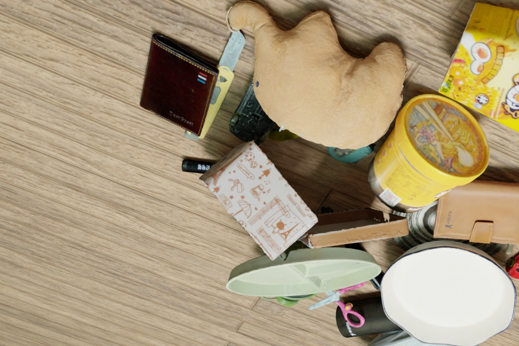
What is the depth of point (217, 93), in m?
0.665
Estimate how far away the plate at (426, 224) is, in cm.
76.5
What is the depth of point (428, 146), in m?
0.572
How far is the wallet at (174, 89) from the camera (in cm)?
67.1
